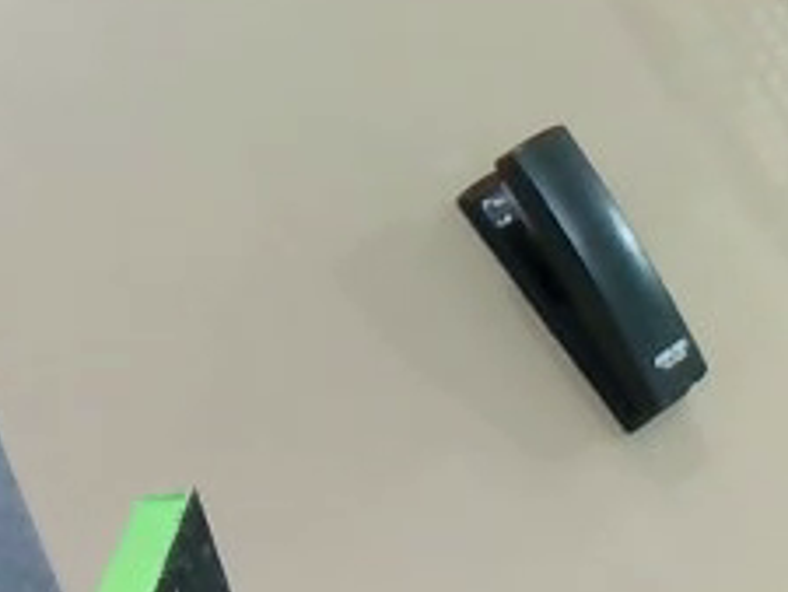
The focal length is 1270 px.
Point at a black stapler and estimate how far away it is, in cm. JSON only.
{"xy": [548, 218], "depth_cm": 47.1}
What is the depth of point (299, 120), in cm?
52.3
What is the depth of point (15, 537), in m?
1.216
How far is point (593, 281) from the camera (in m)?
0.463
